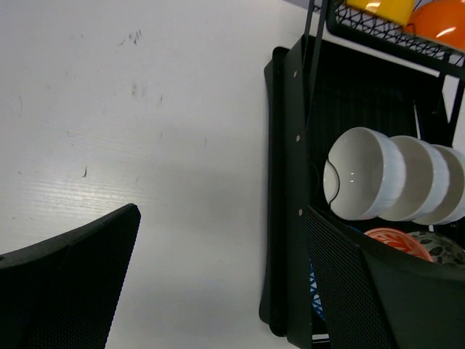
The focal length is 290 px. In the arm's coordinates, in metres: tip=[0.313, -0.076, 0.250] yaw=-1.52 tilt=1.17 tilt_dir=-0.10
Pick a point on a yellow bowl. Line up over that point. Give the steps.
Yellow bowl: at (396, 11)
Spot straight below the gripper: (162, 234)
Offset right in the image ≈ 0.239 m
Offset up in the image ≈ 0.270 m
Image right, in the arm's axes = (cos(yaw), sin(yaw)) = (cos(-1.52), sin(-1.52)) = (0.051, -0.999)
Image up, in the arm's axes = (-sin(yaw), cos(yaw)) = (0.999, 0.051)
Move = offset right · image right + offset up · image up = 0.239 · (0.051, -0.999) + 0.270 · (0.999, 0.051) = (0.282, -0.225) m
Target = tip + move = (0.313, -0.076) + (0.282, -0.225) = (0.595, -0.301) m
Length of the move = √(0.282² + (-0.225)²) = 0.361 m
Lined up before moving (within 0.02 m)? 0.361 ≥ 0.02, so no
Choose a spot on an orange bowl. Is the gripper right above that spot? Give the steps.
Orange bowl: at (391, 236)
Spot straight below the gripper: (162, 234)
Offset right in the image ≈ 0.277 m
Offset up in the image ≈ 0.001 m
Image right, in the arm's axes = (cos(yaw), sin(yaw)) = (cos(-1.52), sin(-1.52)) = (0.051, -0.999)
Image up, in the arm's axes = (-sin(yaw), cos(yaw)) = (0.999, 0.051)
Move = offset right · image right + offset up · image up = 0.277 · (0.051, -0.999) + 0.001 · (0.999, 0.051) = (0.015, -0.277) m
Target = tip + move = (0.313, -0.076) + (0.015, -0.277) = (0.328, -0.353) m
Length of the move = √(0.015² + (-0.277)²) = 0.277 m
Lined up (within 0.02 m)? 0.277 ≥ 0.02, so no
